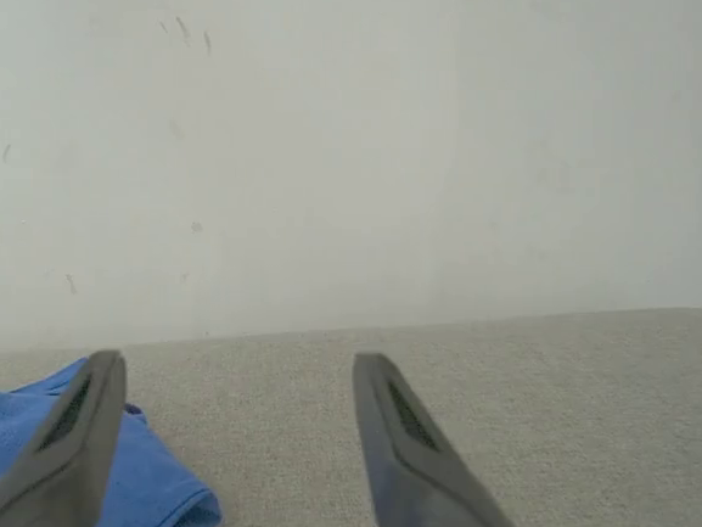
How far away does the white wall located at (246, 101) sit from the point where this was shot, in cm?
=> 48.1
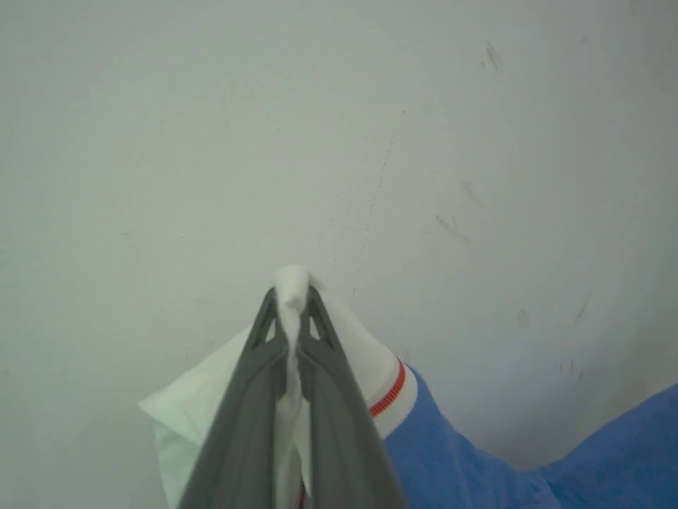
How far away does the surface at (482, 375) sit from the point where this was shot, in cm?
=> 24.7
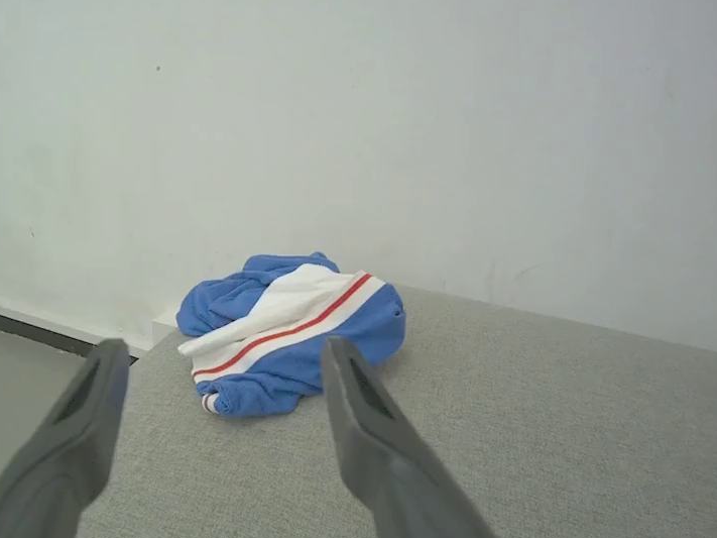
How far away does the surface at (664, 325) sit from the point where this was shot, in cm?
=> 69.6
